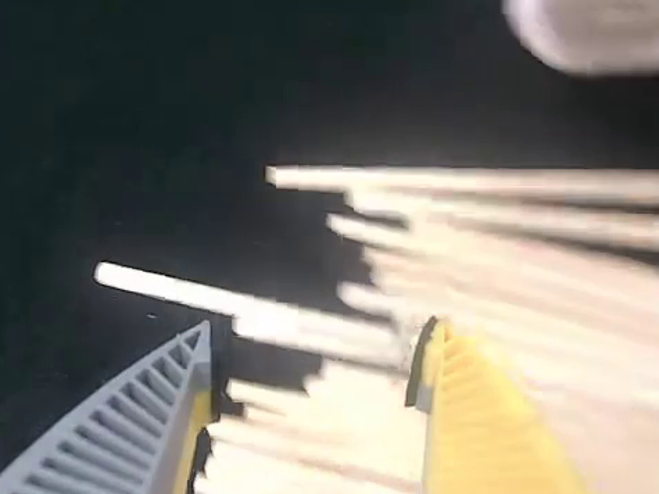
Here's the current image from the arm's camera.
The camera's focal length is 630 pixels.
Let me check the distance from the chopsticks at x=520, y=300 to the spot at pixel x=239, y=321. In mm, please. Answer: approximately 78 millimeters
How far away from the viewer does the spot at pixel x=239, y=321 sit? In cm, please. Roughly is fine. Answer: approximately 17 centimeters
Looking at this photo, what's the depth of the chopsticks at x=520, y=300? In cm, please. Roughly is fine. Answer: approximately 18 centimeters
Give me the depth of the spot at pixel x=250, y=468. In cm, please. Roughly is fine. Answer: approximately 17 centimeters
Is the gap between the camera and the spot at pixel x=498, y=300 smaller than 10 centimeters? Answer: no
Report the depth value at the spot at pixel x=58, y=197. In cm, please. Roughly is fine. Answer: approximately 17 centimeters
